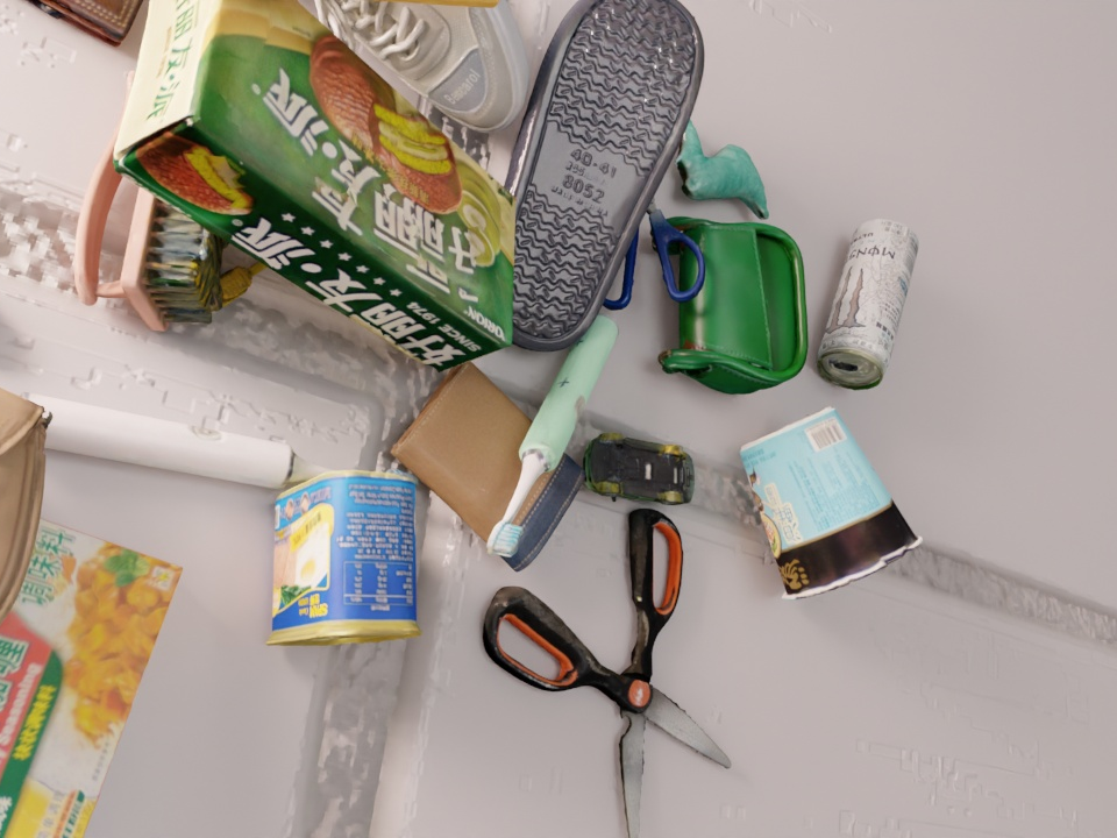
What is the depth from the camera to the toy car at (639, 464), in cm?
74.3
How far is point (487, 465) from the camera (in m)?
0.663
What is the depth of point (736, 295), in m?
0.775
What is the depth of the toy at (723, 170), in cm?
85.4
